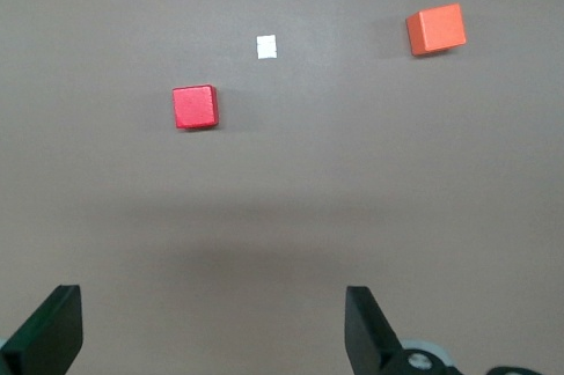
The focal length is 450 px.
How much approach distance remains between the fingertips and the red block near column 195, row 102 in mm? Number only.
Answer:
394
Which direction along the image's vertical axis must the gripper shift to point at the red block near column 195, row 102?
Answer:
up
How far do I need to slide sideways to line up with the red block near column 195, row 102 in mm? Number only. Use signs: + is left.
Answer:
49
